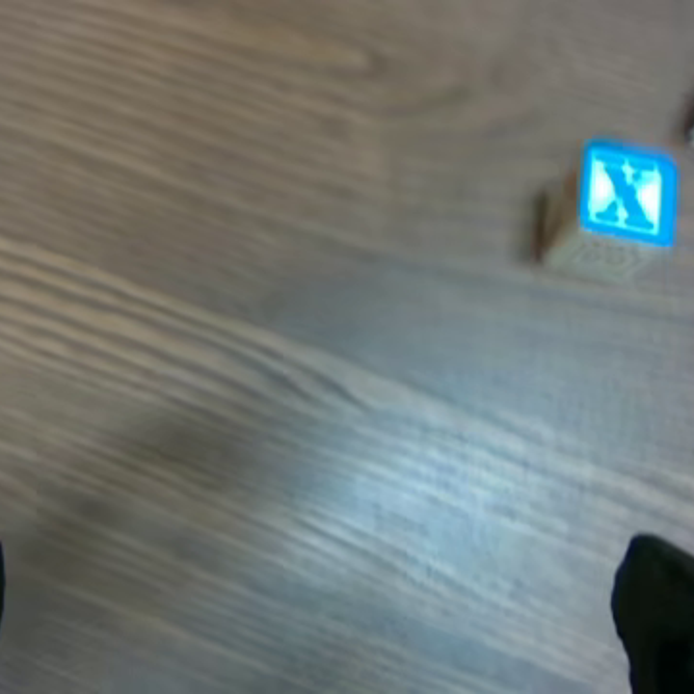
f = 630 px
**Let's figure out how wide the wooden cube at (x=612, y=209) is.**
Around 4.3 cm

